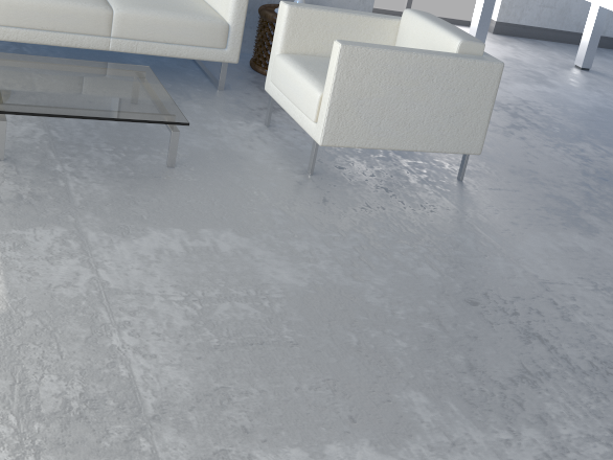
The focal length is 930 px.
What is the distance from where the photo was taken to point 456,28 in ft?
13.6

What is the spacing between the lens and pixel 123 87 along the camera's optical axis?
13.0 feet

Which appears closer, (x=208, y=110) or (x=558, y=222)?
(x=558, y=222)

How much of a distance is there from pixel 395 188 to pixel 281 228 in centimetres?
79

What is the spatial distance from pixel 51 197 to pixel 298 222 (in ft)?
2.85

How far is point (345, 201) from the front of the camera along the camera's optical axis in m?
3.75

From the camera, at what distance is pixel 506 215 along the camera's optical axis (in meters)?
3.94

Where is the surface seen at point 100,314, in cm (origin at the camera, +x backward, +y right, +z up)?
(-265, -56, -23)

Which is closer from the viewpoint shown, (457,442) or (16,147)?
(457,442)

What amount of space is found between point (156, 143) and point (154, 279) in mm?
1210

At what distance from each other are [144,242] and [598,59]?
19.8 ft

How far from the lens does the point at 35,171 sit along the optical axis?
346 cm

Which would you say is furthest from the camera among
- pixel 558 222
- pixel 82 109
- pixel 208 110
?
pixel 208 110

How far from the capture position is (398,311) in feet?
9.73

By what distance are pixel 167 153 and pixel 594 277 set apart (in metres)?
1.79

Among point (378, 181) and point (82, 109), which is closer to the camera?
point (82, 109)

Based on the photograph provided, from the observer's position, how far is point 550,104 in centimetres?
604

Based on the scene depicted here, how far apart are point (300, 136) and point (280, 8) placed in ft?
1.97

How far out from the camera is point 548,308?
317cm

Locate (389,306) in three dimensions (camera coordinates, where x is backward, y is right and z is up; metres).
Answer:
(-2.98, 0.27, -0.25)

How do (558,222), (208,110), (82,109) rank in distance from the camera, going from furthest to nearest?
(208,110) > (558,222) > (82,109)

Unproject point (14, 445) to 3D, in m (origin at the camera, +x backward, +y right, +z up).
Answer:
(-2.09, -0.63, -0.46)

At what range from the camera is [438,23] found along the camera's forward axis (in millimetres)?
4154
